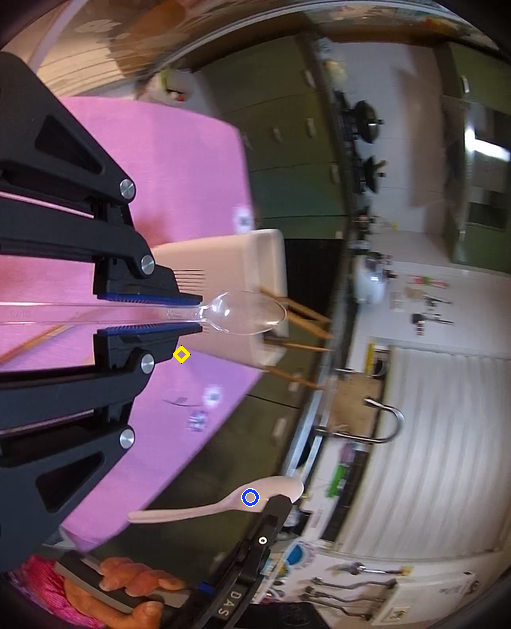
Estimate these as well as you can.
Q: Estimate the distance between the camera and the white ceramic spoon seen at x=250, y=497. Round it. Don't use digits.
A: six inches
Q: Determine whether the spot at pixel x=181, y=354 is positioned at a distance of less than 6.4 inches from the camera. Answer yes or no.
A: no
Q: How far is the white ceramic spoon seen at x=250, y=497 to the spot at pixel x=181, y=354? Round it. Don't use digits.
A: ten inches
